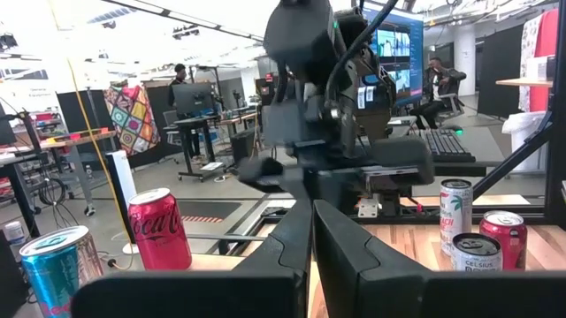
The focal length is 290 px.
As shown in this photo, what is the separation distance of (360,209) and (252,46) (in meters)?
5.289

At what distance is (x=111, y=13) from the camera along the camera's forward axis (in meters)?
4.704

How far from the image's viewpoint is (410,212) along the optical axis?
76.0 cm

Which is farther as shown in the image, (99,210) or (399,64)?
(99,210)

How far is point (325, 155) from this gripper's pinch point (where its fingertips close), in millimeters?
153

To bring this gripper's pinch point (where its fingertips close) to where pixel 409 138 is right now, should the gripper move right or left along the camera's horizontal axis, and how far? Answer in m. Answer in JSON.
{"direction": "right", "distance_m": 0.087}

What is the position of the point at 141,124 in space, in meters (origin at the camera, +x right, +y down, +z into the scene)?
(-2.824, -0.739, 5.603)

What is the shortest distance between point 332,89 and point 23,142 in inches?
140.88

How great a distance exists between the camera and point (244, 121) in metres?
5.246

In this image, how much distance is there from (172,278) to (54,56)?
622.9 centimetres

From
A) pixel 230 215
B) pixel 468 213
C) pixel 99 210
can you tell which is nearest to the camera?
pixel 468 213

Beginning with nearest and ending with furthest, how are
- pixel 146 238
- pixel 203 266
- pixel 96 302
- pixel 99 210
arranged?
pixel 96 302 → pixel 146 238 → pixel 203 266 → pixel 99 210

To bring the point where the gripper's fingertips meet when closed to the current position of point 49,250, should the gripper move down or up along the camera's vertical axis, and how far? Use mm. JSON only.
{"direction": "down", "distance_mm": 57}

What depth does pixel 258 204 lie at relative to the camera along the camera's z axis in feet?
10.521

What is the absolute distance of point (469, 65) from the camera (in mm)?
4969

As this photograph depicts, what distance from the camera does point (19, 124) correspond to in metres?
2.728

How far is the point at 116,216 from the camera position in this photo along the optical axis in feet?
11.056

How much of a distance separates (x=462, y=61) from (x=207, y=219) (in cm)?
499.0

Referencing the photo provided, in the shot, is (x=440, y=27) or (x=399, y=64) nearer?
(x=399, y=64)

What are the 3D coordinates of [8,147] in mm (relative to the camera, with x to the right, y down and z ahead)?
(-2609, -129, 2669)

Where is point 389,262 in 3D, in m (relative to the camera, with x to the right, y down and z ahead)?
(0.022, 0.021, 0.060)

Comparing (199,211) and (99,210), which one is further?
(99,210)

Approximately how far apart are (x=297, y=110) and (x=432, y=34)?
571.1 cm

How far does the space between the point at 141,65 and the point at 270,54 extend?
6.037 m

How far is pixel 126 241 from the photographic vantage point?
2.733m

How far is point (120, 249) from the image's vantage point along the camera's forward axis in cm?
259.0

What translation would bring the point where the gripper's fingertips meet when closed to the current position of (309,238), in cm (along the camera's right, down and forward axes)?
(-0.4, 0.0, -3.7)
